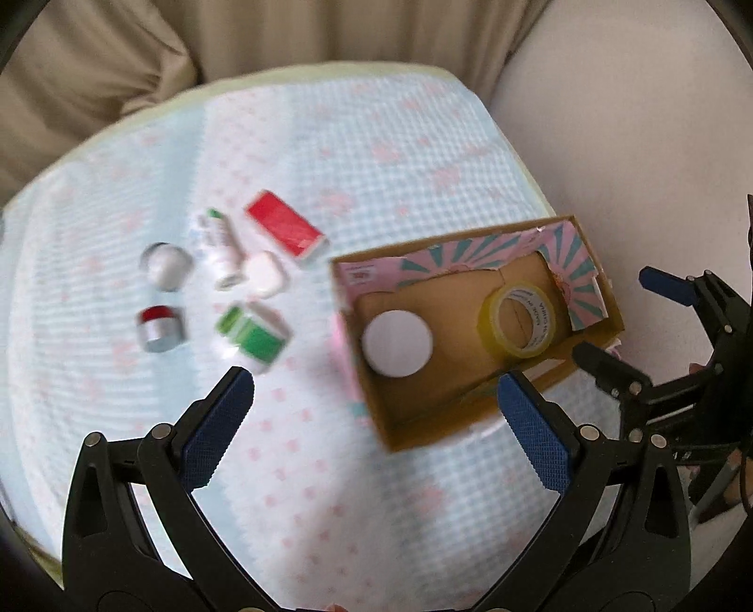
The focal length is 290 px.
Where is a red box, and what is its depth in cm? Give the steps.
Location: (283, 224)
Opposite edges: (273, 238), (297, 213)
Size in the image = √((297 − 273)² + (238 − 213)²) = 35 px
True size ≈ 4.0 cm
Depth = focal length × true size ÷ size in the image = 290 × 4.0 ÷ 35 = 33.1 cm
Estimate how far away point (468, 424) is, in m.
0.209
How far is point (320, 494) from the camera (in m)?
0.253
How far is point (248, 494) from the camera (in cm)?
24.0
